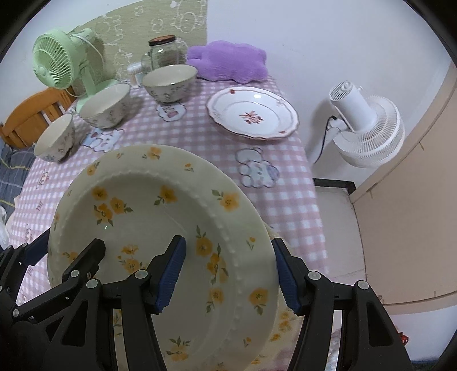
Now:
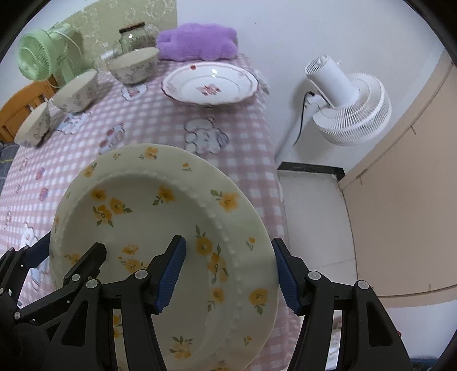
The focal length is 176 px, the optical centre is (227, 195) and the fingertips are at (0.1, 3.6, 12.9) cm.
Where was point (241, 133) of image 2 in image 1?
[288, 166]
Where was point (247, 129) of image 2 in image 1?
[292, 161]
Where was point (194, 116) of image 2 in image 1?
[243, 146]
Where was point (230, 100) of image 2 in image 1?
[278, 133]
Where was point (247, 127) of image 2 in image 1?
[291, 159]
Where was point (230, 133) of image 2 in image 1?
[279, 166]
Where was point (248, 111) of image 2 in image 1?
[291, 142]
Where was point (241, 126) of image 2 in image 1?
[287, 159]
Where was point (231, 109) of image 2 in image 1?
[276, 141]
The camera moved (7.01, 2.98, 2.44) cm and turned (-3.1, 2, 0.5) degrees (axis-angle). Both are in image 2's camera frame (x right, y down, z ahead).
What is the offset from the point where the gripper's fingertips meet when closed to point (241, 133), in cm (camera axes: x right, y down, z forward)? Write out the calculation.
In image 1: (288, 166)
Lens distortion: too large to triangulate
Depth: about 25.4 cm
Right of the camera: about 2.2 cm
Down from the camera: about -9.3 cm
From the fingertips = (right, down, depth) - fingertips = (2.2, -9.3, 25.4) - (0.1, 3.6, 12.9) = (2.1, -12.9, 12.5) cm
Between the fingers? no
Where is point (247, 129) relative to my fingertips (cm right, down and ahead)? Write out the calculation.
In image 1: (292, 161)
Lens distortion: too large to triangulate
Depth: about 25.9 cm
Right of the camera: about 3.2 cm
Down from the camera: about -10.3 cm
From the fingertips = (right, down, depth) - fingertips = (3.2, -10.3, 25.9) - (0.1, 3.6, 12.9) = (3.1, -13.9, 13.0) cm
Between the fingers? no
